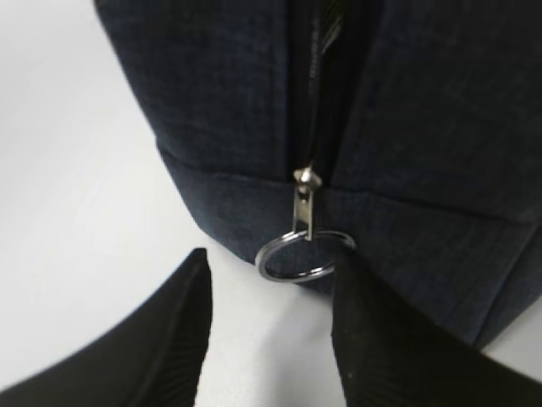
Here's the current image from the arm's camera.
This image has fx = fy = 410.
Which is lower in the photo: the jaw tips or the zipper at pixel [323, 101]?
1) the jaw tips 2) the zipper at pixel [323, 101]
1
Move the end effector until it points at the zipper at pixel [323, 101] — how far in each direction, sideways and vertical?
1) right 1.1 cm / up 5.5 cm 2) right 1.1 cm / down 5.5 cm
1
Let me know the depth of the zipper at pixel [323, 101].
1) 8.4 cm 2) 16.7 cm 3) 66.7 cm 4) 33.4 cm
1
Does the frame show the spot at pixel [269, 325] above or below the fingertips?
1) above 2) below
2
